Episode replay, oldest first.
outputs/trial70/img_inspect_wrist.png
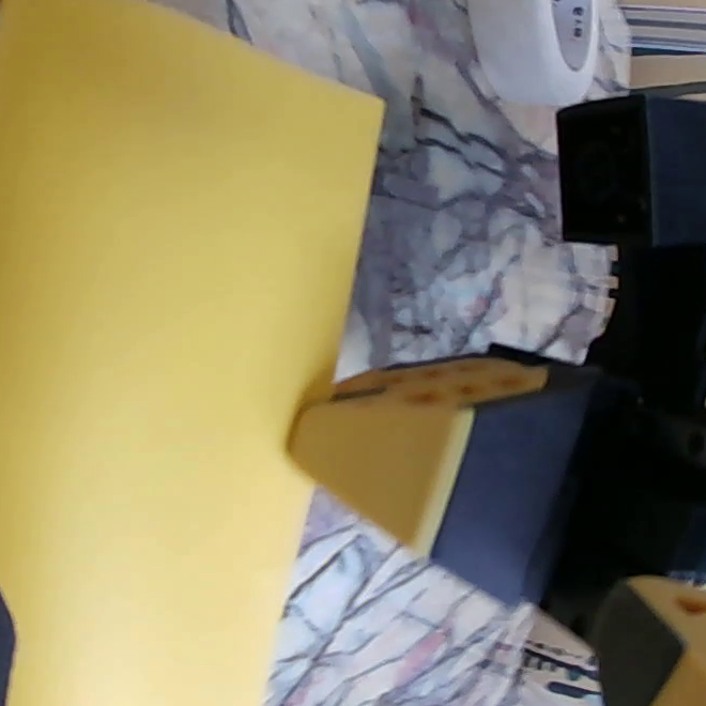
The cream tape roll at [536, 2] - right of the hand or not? Yes.
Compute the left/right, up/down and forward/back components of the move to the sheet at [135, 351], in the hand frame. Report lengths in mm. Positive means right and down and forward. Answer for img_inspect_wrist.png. -25, -8, 54
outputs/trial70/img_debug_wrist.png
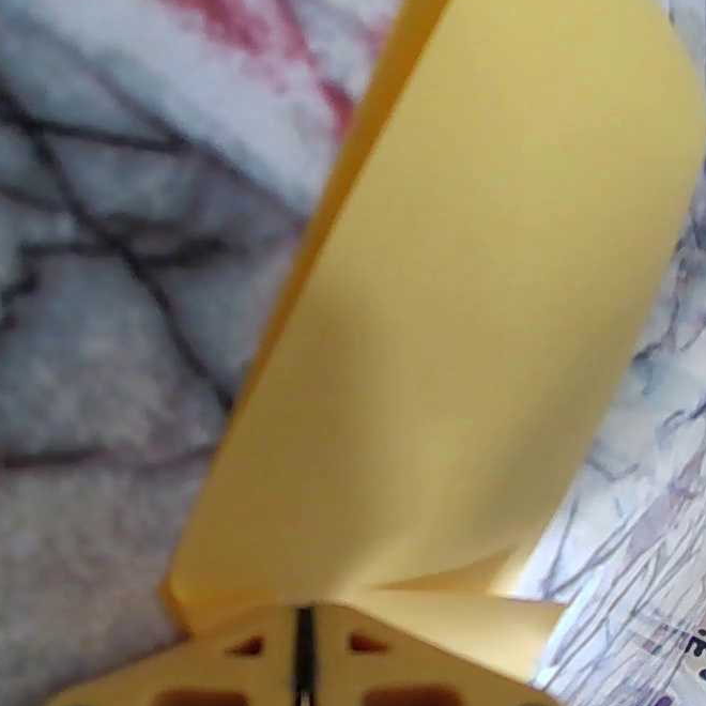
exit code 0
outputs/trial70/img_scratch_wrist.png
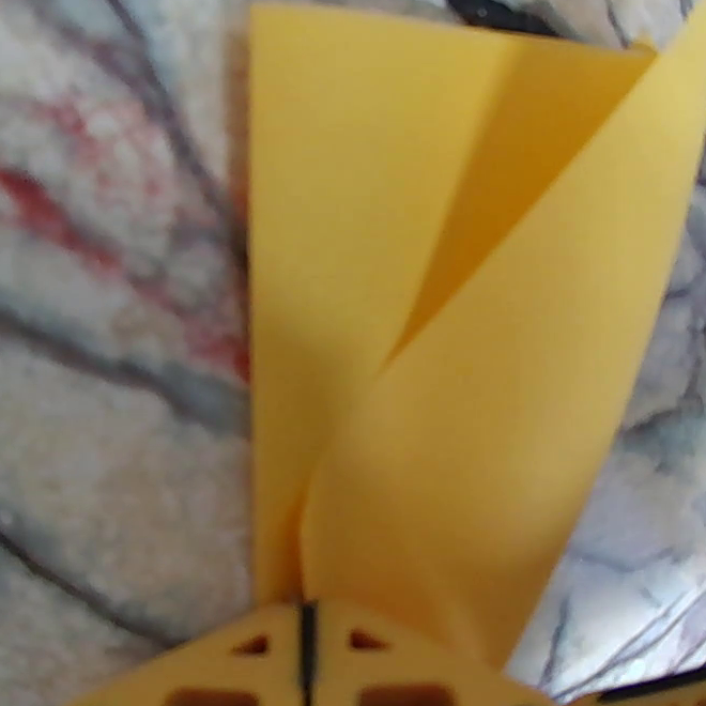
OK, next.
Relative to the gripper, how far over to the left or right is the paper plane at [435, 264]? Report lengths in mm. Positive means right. 23
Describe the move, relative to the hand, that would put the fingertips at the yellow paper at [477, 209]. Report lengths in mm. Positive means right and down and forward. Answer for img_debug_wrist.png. 29, -48, 26
